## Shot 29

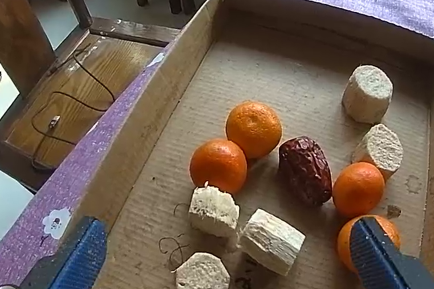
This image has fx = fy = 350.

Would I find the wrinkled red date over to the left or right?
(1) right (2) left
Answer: (1)
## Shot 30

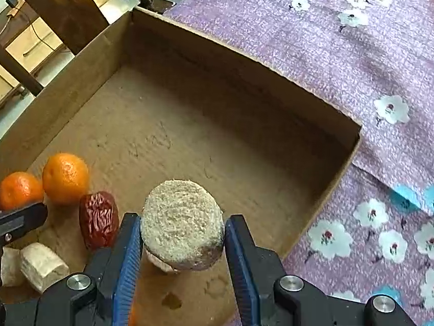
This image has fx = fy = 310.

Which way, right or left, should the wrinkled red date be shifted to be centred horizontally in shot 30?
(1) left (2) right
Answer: (2)
